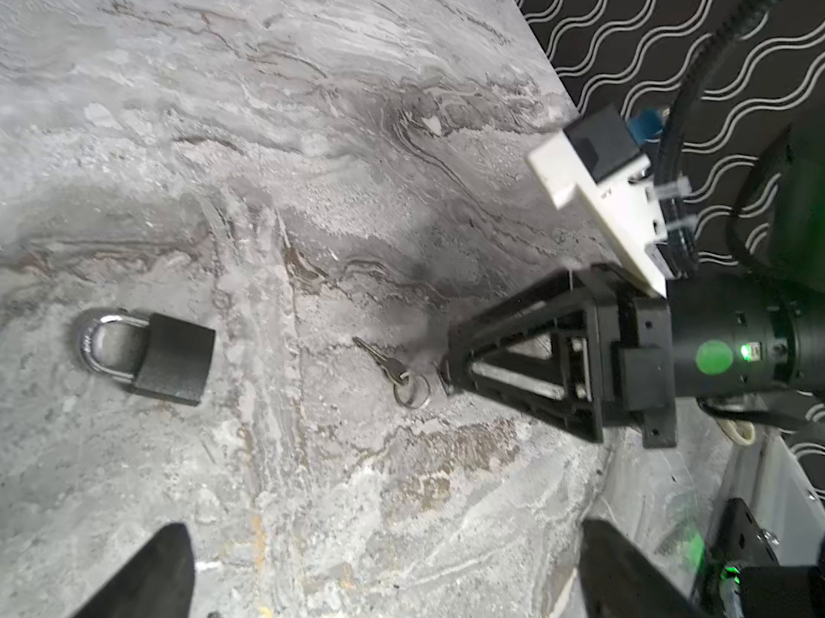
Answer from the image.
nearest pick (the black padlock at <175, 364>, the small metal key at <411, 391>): the black padlock
